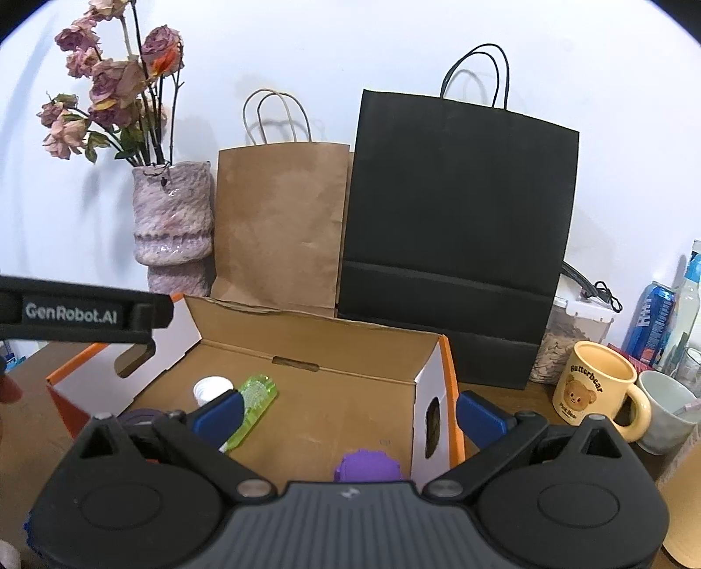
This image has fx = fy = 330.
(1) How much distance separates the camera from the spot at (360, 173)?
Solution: roughly 12.9 inches
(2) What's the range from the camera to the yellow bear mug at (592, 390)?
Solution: roughly 11.1 inches
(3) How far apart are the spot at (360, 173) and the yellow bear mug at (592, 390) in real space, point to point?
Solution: roughly 13.9 inches
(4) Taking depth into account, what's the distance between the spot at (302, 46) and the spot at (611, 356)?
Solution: roughly 24.4 inches
